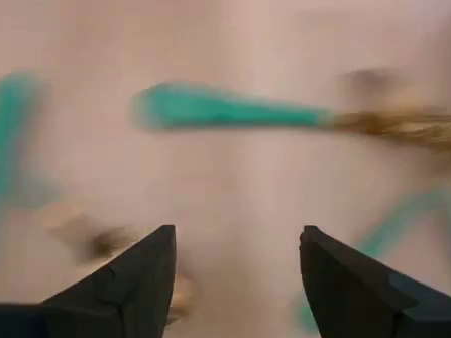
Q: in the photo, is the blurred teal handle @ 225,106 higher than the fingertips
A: Yes.
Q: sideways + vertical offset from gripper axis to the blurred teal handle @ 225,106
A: Left by 0.001m; up by 0.034m.
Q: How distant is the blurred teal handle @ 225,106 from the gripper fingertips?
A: 0.081m.
